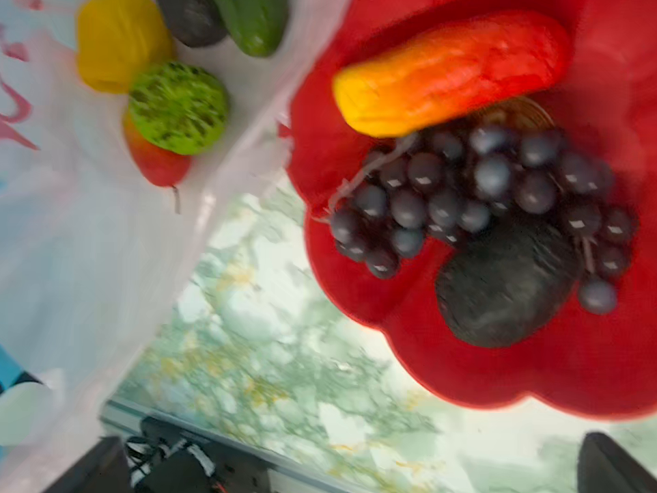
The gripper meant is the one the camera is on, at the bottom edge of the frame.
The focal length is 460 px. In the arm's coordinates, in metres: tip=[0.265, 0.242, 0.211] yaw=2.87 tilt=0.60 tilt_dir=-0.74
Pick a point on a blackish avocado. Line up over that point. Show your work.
Blackish avocado: pixel (507, 279)
Going straight down, the gripper lands at: (504, 257)
Error right in the picture ≈ 0.002 m
Error up in the picture ≈ -0.009 m
Picture right, in the arm's axes = (cos(yaw), sin(yaw)) = (cos(2.87), sin(2.87)) = (-0.963, 0.268)
Picture up, in the arm's axes = (-sin(yaw), cos(yaw)) = (-0.268, -0.963)
Move = error right × picture right + error up × picture up = 0.002 × (-0.963, 0.268) + (-0.009) × (-0.268, -0.963) = (0.000, 0.009) m
Goal = tip + move = (0.265, 0.242) + (0.000, 0.009) = (0.265, 0.251) m
Distance to move = √(0.000² + 0.009²) = 0.009 m
Lined up to begin with (within 0.02 m)? 0.009 < 0.02, so yes
